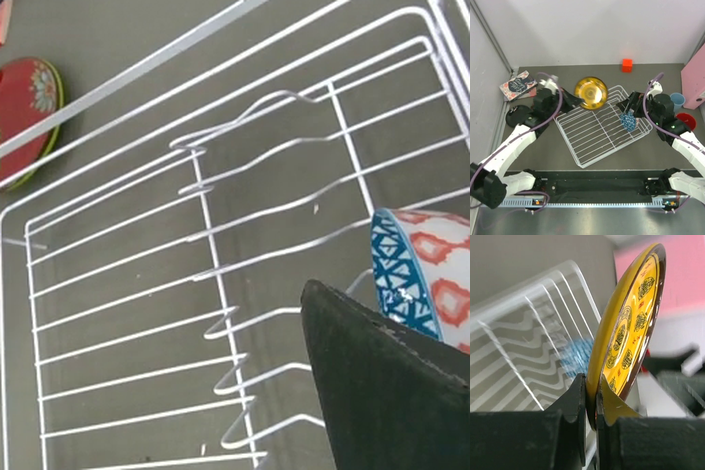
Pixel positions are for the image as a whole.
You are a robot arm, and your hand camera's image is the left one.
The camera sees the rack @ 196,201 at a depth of 42.8 cm.
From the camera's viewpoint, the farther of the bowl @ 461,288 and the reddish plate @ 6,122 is the reddish plate.
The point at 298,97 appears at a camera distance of 40.5 cm.
